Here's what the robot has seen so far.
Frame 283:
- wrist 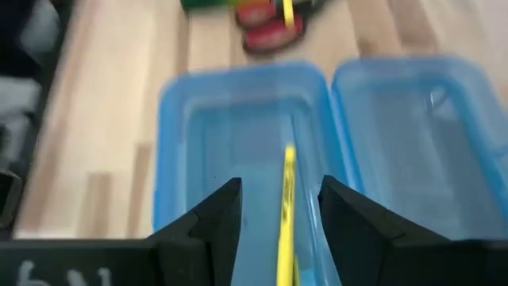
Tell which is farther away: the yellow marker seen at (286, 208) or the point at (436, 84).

point at (436, 84)

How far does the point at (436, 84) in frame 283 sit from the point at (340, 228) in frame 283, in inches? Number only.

9.0

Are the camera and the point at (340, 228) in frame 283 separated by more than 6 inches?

No.

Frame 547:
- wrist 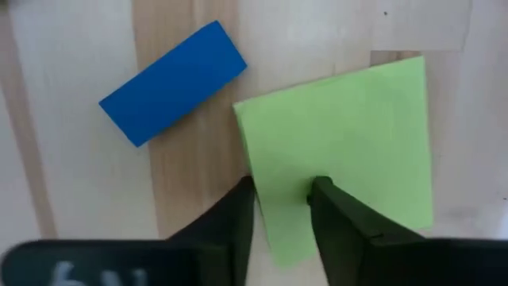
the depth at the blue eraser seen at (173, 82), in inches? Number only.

3.1

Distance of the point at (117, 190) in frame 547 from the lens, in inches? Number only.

3.4

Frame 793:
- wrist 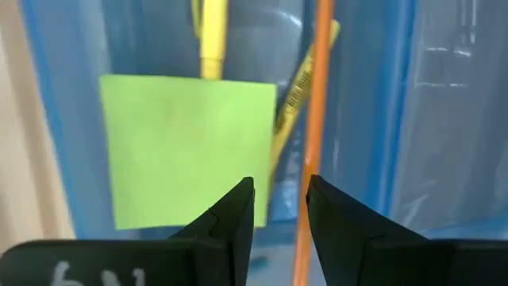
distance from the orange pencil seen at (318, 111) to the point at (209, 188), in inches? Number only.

2.6

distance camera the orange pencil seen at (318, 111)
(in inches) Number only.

4.3

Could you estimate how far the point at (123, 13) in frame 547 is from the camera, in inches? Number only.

2.8

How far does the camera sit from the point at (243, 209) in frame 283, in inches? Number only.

8.4

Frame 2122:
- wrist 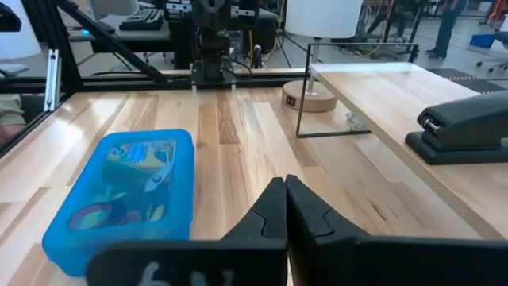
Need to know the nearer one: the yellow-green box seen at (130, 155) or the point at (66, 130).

yellow-green box seen at (130, 155)

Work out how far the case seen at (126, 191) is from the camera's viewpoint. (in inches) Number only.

12.4

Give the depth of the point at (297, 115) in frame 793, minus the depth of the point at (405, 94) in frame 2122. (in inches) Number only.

-7.7

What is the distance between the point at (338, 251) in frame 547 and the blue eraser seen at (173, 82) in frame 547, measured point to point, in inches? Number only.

2.8

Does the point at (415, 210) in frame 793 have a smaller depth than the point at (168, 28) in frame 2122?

Yes.

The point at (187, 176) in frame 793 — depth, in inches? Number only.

5.0

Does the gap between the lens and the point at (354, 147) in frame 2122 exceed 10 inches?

Yes.

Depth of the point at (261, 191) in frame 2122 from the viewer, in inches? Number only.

15.1

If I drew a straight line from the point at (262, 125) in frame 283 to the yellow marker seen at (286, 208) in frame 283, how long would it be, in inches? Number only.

3.1

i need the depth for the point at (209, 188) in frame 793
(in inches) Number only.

5.1

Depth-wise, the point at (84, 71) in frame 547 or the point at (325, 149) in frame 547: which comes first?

point at (84, 71) in frame 547

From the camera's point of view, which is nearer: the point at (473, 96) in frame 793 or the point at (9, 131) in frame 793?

point at (9, 131) in frame 793

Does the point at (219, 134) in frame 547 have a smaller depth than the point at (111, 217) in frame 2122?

Yes.

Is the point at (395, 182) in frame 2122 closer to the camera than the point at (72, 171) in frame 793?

No.

